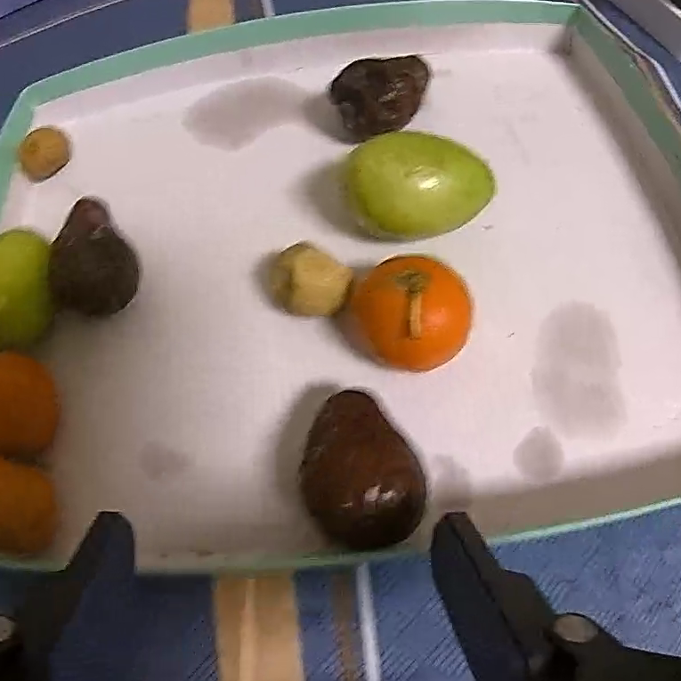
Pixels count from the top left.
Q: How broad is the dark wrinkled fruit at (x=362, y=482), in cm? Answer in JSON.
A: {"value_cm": 3.1}
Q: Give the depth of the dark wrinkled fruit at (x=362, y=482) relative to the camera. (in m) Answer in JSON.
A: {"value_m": 0.133}
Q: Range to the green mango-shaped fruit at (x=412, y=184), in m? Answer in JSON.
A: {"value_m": 0.161}
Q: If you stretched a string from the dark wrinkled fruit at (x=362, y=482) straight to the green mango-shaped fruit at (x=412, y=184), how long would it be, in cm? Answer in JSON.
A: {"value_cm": 9.3}
